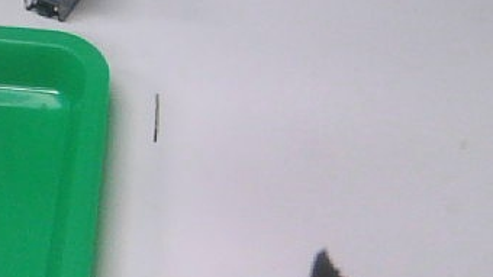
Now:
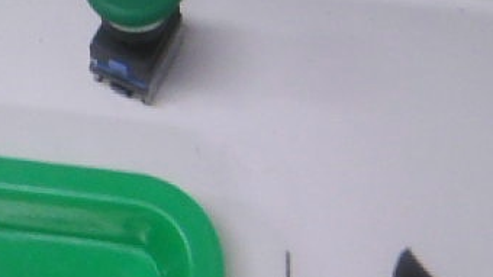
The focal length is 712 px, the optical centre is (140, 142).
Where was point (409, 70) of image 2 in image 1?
[237, 4]
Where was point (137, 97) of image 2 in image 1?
[55, 14]
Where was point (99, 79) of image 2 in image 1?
[29, 3]
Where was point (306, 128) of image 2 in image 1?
[171, 33]
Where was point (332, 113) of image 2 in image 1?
[188, 25]
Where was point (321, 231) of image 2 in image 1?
[182, 85]
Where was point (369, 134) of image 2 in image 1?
[212, 35]
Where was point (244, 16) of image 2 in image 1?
out of view
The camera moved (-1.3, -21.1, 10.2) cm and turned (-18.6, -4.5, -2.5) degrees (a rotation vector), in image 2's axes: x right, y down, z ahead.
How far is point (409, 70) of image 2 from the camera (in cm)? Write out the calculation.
Same point in image 1: (237, 4)
Lens distortion: small
With the camera's turn undone = (237, 4) rotated by (18.6, 4.5, 2.5) degrees = (324, -260)
Shift in y = -260 − 70 = -330 px
Pixels from centre = -260 − 142 = -402 px
Depth = (focal length × move down − pixels from centre × move ahead) / shift = (712 × (-21.1) − (-402) × 10.2) / (-330) = (-15023.2 − (-4100.4)) / (-330) = -10922.8 / (-330) = 33.1 cm
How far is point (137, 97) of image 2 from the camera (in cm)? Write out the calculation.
Same point in image 1: (55, 14)
Lens distortion: small
With the camera's turn undone = (55, 14) rotated by (18.6, 4.5, 2.5) degrees = (117, -250)
Shift in y = -250 − 97 = -347 px
Pixels from centre = -250 − 142 = -392 px
Depth = (focal length × move down − pixels from centre × move ahead) / shift = (712 × (-21.1) − (-392) × 10.2) / (-347) = (-15023.2 − (-3998.4)) / (-347) = -11024.8 / (-347) = 31.8 cm
